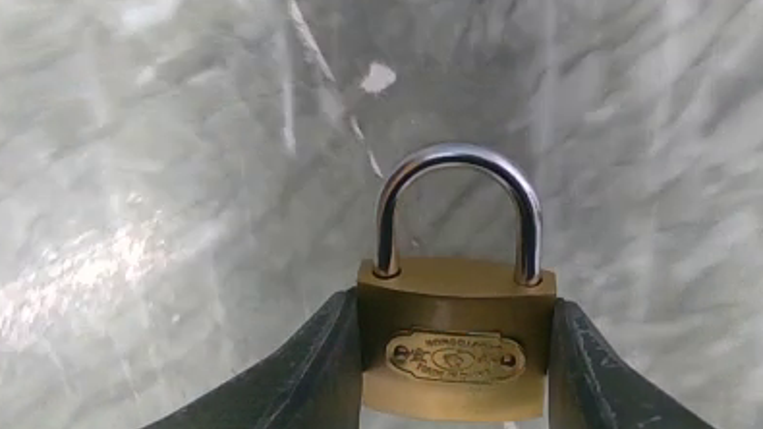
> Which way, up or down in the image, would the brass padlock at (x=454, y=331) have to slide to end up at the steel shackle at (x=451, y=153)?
up
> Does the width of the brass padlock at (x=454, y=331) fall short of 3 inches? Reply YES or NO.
YES.
